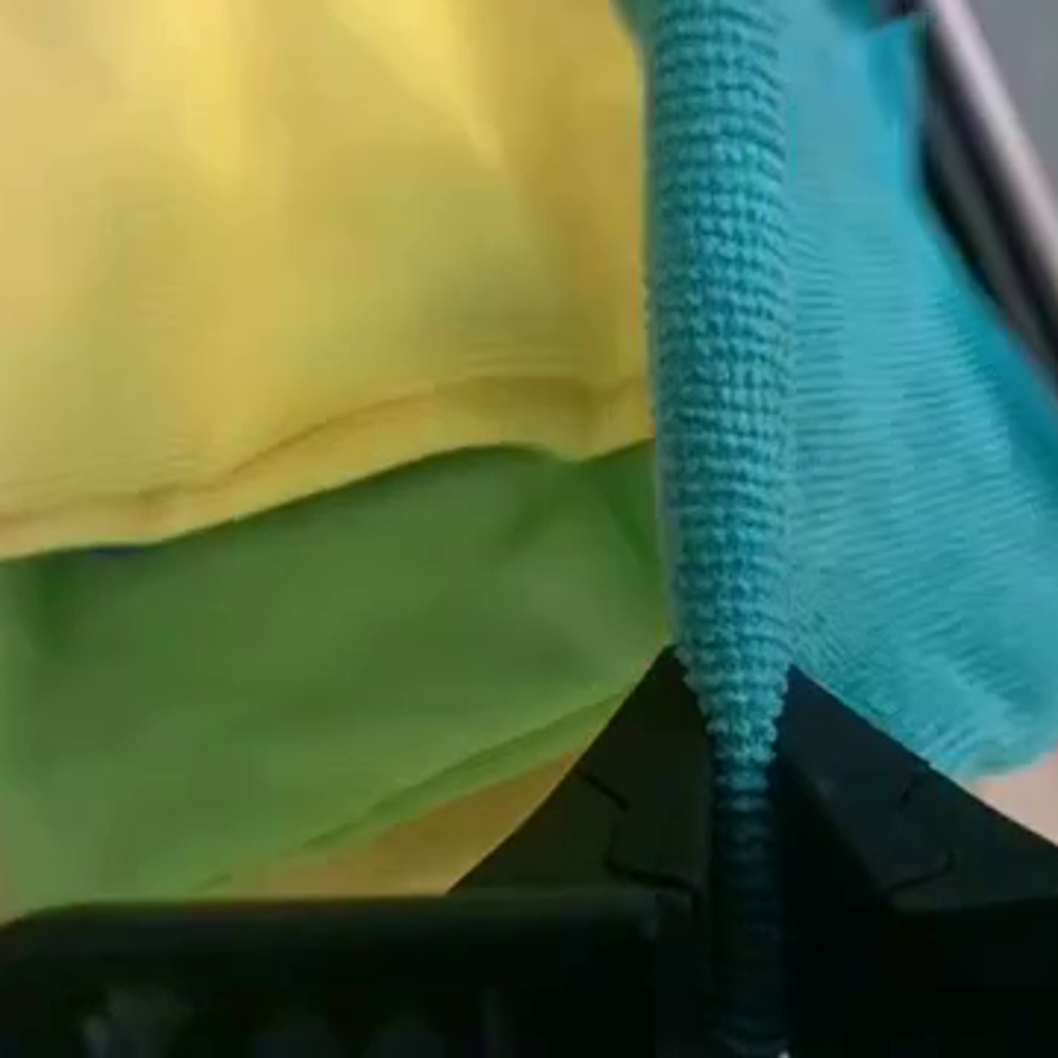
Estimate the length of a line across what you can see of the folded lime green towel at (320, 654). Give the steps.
Real span ≈ 7.8 cm
Opposite edges: (287, 509), (364, 841)
Apparent span = √((364 - 287)² + (841 - 509)²) = 341 px
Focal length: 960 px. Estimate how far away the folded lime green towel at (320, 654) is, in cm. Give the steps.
Depth = focal length · real span / apparent span = 960 · 7.8 / 341 = 22.0 cm
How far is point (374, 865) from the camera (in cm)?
20.6
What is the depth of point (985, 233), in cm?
26.8
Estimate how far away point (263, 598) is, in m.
0.22
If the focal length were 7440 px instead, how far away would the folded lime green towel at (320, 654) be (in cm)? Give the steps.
Depth = focal length · real span / apparent span = 7440 · 7.8 / 341 = 170.2 cm
